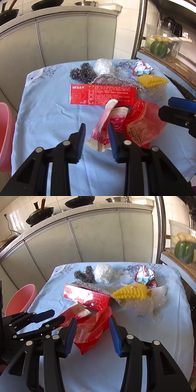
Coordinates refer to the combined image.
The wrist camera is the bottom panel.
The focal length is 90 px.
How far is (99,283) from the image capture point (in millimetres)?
291

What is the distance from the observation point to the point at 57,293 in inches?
11.87

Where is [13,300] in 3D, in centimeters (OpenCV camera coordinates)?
(-46.3, 3.0, 35.1)

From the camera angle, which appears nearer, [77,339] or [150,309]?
[77,339]

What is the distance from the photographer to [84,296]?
225mm

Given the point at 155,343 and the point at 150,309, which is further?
the point at 150,309

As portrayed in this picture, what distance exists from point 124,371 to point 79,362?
3.51 inches

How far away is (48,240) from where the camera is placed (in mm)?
565

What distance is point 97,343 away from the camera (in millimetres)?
172

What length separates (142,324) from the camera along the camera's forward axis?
17.9 cm

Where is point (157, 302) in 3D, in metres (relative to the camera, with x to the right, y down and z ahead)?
(0.133, 0.018, 0.176)

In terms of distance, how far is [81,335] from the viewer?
0.148 m

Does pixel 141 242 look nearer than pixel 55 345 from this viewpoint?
No

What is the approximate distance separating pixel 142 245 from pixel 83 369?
1.011m

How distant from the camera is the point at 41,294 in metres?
0.305

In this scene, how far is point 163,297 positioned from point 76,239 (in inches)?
27.64

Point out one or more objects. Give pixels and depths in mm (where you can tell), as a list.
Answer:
- wrapper (77, 312): 197 mm
- clear container (189, 245)
- crumpled red plastic bag (92, 328): 158 mm

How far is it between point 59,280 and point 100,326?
10.78 inches
